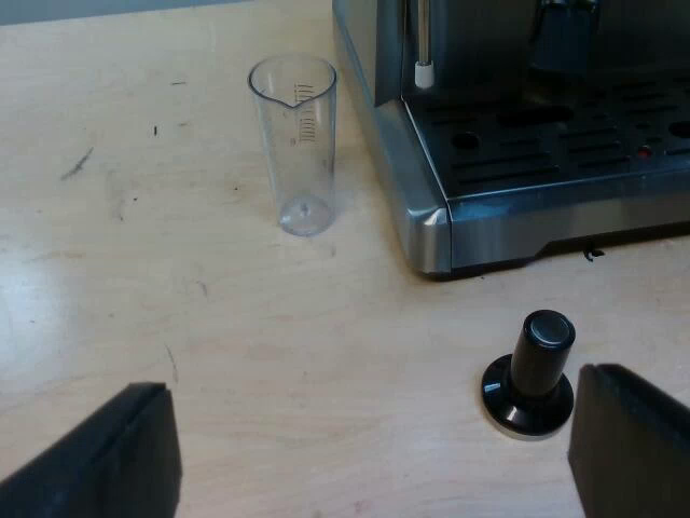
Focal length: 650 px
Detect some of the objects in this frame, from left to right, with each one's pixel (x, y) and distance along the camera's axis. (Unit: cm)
1. clear plastic measuring cup: [295, 94], 40.9 cm
2. silver espresso machine: [498, 133], 43.9 cm
3. black coffee tamper: [527, 392], 34.4 cm

